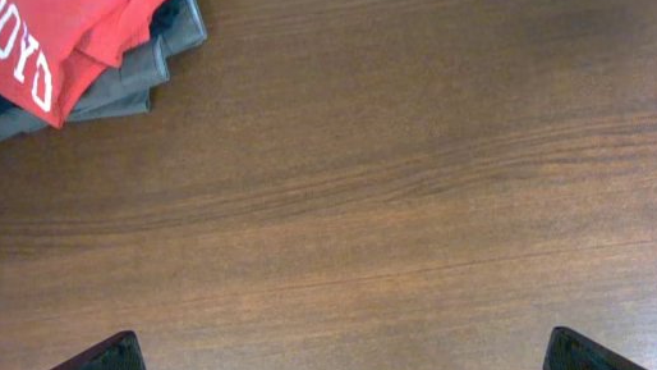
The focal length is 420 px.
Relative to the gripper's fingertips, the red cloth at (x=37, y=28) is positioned 24.0 cm left, 5.4 cm up and 27.4 cm forward.
